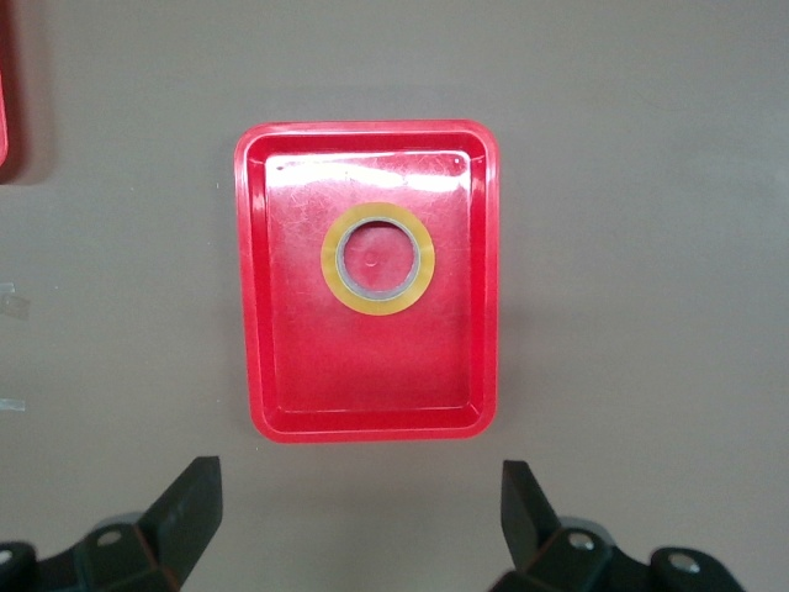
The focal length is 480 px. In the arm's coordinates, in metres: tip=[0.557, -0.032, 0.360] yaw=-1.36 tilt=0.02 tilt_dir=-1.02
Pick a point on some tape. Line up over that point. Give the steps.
Tape: at (376, 302)
Where the gripper would land: (379, 316)
Gap right in the image: about -0.001 m
Gap up in the image: about 0.022 m
Image right, in the arm's axes = (cos(yaw), sin(yaw)) = (cos(-1.36), sin(-1.36)) = (0.209, -0.978)
Image up, in the arm's axes = (-sin(yaw), cos(yaw)) = (0.978, 0.209)
Move = gap right * image right + gap up * image up = -0.001 * (0.209, -0.978) + 0.022 * (0.978, 0.209) = (0.021, 0.006) m
New position = tip + move = (0.557, -0.032) + (0.021, 0.006) = (0.578, -0.026) m
Distance to move = sqrt(0.021^2 + 0.006^2) = 0.022 m
Lined up before moving (within 0.02 m)? 0.022 >= 0.02, so no
